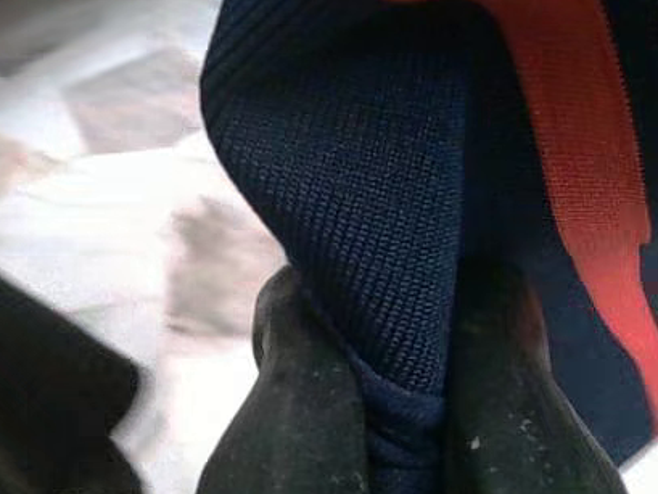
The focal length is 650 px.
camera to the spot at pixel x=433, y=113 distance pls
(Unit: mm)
Around 68 millimetres
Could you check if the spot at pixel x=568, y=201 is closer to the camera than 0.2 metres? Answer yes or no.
Yes
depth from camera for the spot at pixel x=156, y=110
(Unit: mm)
Around 1075 millimetres
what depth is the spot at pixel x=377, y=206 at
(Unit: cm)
Around 6.7 centimetres
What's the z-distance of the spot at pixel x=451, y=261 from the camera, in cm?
Around 6.9 centimetres
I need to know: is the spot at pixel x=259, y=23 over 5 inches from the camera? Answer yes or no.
No
